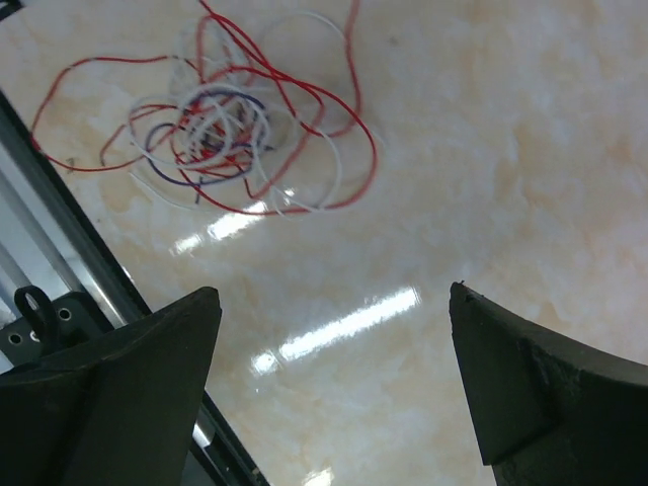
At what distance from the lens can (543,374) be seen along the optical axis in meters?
0.080

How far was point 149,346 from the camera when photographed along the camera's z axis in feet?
0.300

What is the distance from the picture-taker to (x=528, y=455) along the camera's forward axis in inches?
3.34

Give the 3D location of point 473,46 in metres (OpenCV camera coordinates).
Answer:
(0.083, -0.114, 0.226)

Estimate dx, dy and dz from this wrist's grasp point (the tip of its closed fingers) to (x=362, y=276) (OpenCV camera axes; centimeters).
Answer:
(2.2, 0.3, 11.6)

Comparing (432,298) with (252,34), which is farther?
(432,298)

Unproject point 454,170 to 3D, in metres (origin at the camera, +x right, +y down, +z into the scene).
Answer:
(0.078, -0.046, 0.246)

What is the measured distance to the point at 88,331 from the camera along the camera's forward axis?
26.6 cm

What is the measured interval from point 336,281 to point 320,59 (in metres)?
0.138

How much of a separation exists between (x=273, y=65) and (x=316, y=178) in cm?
7.0

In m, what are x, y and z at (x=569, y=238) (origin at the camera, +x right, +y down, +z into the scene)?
(0.159, -0.003, 0.259)

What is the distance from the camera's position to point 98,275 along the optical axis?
264 millimetres

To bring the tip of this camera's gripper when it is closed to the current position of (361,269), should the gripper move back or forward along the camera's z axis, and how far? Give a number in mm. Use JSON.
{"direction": "forward", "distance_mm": 115}

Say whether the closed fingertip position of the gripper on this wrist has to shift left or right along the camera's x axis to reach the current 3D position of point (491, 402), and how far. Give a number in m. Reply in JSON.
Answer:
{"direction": "right", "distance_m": 0.042}

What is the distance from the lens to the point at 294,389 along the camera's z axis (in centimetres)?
29.0

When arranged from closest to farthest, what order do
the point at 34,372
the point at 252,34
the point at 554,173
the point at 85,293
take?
the point at 34,372 < the point at 252,34 < the point at 554,173 < the point at 85,293

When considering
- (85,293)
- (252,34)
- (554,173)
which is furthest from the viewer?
(85,293)

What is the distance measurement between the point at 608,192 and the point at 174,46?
0.920ft

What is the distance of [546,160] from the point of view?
245mm

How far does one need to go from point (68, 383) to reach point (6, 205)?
9.73 inches

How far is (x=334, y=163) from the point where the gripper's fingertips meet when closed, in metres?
0.117

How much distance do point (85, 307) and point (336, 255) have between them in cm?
17.2

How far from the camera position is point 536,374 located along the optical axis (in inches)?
3.25

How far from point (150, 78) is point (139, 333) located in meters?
0.190

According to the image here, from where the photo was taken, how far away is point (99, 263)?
0.263m

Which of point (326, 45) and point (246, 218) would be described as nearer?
point (326, 45)
